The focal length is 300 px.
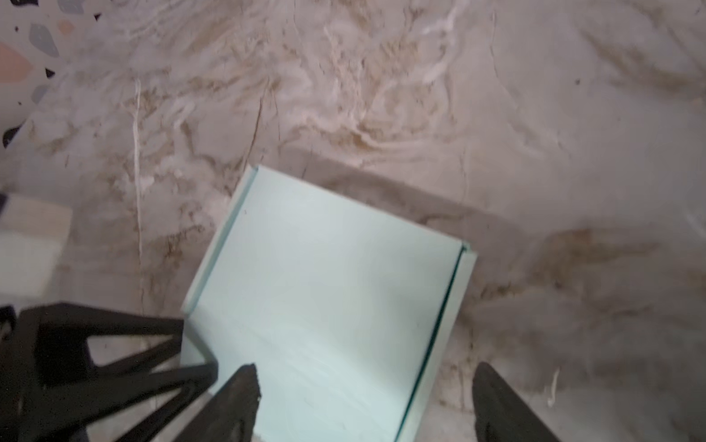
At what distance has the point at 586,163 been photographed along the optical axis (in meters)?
0.18

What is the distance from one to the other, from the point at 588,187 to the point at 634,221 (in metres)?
0.03

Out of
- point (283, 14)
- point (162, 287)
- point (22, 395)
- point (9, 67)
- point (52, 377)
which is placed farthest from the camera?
point (9, 67)

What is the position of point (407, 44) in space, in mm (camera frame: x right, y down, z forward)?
(47, -140, 248)

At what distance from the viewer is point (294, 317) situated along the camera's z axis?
17.5cm

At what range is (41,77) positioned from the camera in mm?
445

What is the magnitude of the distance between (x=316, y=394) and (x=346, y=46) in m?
0.26

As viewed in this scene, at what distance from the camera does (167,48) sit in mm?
348

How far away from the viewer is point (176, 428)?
0.23 m

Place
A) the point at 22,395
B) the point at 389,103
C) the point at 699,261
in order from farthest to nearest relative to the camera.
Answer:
the point at 389,103 > the point at 699,261 > the point at 22,395

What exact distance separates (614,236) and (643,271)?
0.02 m

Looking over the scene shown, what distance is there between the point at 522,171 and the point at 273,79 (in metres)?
0.23

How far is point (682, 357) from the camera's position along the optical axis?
0.15 m

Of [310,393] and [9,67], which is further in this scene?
[9,67]

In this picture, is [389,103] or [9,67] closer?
[389,103]

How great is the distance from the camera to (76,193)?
0.33 meters

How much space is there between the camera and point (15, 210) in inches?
4.68

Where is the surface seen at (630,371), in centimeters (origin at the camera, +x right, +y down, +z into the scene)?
(14.4, 7.2, 15.4)

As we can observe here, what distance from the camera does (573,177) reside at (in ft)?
0.60

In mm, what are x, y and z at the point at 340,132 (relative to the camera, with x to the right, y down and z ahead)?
(-10, -68, 246)

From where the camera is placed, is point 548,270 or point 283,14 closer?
point 548,270

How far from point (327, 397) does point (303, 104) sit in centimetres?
21.2

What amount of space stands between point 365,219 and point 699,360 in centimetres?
18.0
